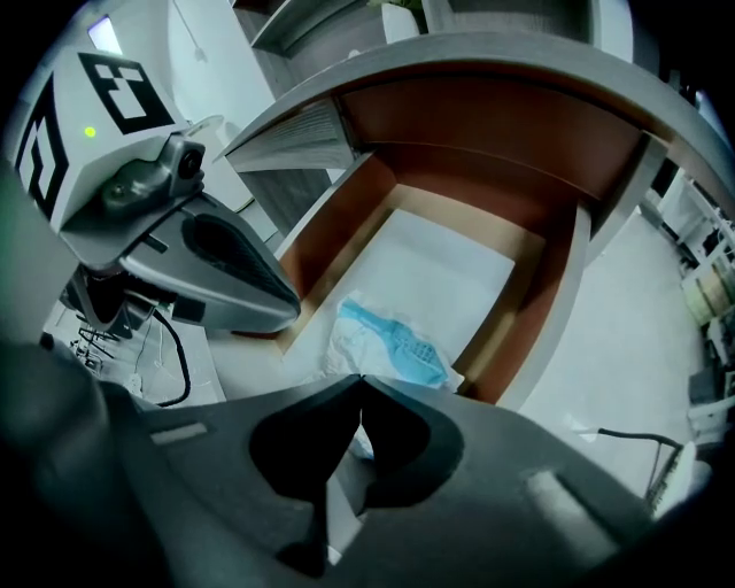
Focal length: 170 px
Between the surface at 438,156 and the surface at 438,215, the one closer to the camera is the surface at 438,156.
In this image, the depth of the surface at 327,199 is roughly 0.14 m.
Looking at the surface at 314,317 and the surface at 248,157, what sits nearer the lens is the surface at 314,317.
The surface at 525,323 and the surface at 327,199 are 0.17 m apart.
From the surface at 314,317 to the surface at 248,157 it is 0.42 m.
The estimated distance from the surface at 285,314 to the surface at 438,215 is 0.16 m.
